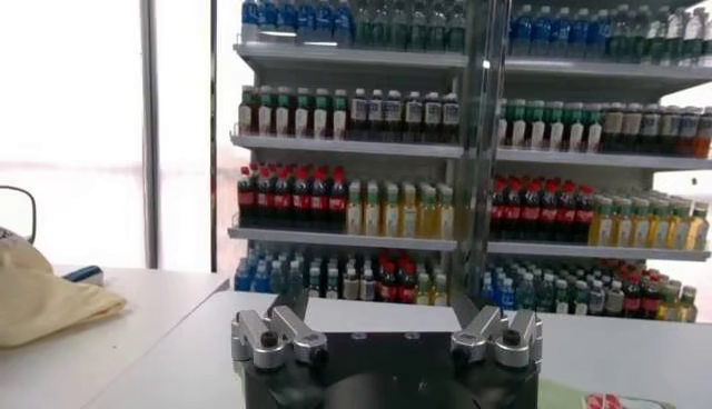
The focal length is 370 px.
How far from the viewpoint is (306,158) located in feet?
5.63

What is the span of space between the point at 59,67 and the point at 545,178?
2.60 metres

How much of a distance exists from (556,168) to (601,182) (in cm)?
24.0

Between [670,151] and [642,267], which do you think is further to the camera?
[642,267]

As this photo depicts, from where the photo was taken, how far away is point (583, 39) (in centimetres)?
138.7

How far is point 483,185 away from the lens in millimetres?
1288

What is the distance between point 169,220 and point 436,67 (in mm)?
1704

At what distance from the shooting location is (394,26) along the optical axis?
138.2cm

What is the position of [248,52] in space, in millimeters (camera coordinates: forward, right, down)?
(1389, -409, -599)

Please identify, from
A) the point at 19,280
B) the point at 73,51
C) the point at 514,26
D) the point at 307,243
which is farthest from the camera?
the point at 73,51

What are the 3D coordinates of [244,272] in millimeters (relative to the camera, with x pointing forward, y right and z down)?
(1469, -449, 250)

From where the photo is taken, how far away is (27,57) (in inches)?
78.14

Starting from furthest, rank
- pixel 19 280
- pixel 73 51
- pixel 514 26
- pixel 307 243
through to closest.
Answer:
pixel 73 51 → pixel 307 243 → pixel 514 26 → pixel 19 280

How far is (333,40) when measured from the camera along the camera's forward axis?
56.04 inches

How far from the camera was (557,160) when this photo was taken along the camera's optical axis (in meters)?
1.39

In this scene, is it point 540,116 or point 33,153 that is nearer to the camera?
point 540,116

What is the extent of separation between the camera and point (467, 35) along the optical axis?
139.2 centimetres

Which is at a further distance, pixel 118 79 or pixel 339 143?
pixel 118 79

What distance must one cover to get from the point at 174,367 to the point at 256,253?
4.097 feet

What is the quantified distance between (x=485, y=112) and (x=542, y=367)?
99.7cm

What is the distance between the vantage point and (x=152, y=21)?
196.3 cm

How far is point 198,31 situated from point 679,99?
2.47 m

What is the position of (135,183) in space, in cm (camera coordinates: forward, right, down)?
(209.3, -126.8, -15.2)
